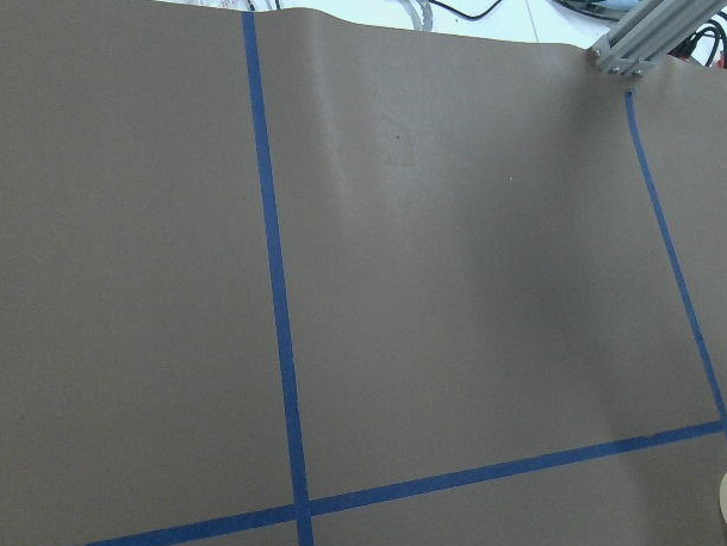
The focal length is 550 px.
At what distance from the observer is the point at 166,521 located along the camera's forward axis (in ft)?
1.120

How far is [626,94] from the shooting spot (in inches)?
23.65

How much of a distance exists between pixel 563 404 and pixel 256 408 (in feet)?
0.829

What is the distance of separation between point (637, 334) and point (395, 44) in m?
0.348

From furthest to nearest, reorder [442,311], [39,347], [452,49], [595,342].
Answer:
[452,49]
[595,342]
[442,311]
[39,347]

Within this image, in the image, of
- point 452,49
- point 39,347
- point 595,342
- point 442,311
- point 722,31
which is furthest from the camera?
point 722,31

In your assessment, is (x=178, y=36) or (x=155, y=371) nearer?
(x=155, y=371)

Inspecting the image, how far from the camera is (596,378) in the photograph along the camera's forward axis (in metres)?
0.479

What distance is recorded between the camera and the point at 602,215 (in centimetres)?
53.7

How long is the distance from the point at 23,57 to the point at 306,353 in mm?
297

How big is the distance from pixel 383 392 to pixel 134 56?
32.1 cm

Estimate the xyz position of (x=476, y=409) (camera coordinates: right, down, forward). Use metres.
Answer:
(0.088, 0.107, 0.433)

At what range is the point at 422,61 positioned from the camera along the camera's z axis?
52.0 cm

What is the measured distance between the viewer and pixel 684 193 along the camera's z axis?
585 millimetres

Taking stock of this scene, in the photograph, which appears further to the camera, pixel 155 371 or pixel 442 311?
pixel 442 311

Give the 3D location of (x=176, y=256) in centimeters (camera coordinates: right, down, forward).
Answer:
(-13.3, -1.1, 39.3)

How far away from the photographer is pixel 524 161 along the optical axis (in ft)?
1.724

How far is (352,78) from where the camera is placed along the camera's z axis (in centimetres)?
48.9

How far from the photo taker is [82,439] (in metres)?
0.340

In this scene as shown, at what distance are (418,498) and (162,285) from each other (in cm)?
23.7

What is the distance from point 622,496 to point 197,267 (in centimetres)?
38.5

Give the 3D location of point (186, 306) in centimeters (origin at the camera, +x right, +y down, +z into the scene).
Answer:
(-12.3, 2.4, 38.4)

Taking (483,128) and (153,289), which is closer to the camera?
(153,289)
